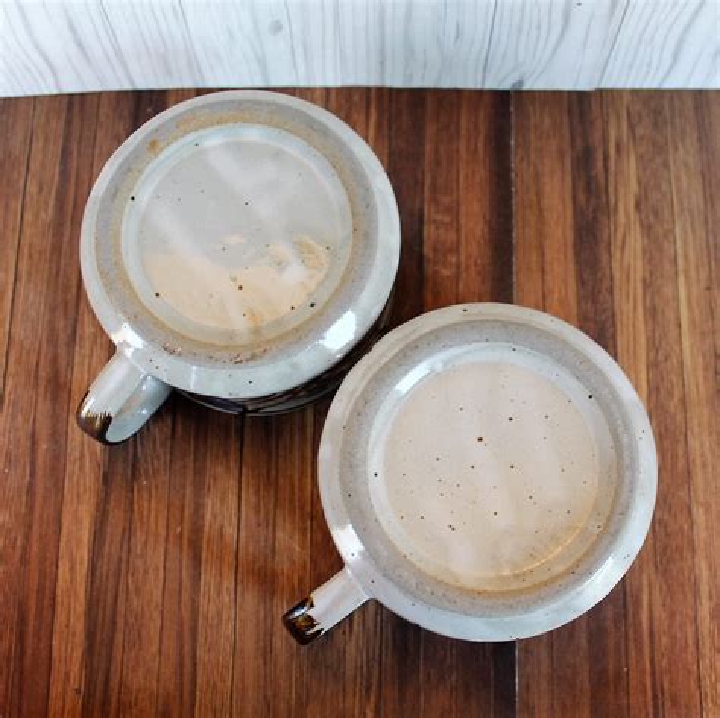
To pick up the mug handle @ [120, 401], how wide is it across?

around 2.0 cm

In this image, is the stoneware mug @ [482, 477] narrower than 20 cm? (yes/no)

yes

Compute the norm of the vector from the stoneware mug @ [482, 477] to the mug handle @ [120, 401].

around 11.1 cm

